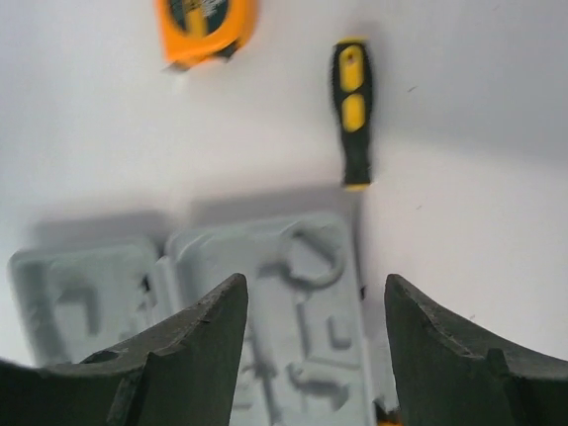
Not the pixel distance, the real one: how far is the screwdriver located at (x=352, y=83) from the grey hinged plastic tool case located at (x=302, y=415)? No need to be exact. Approximately 9 inches
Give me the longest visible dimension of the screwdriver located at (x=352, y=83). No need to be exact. Approximately 3 inches
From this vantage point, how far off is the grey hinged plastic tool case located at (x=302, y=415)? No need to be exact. Approximately 11 inches
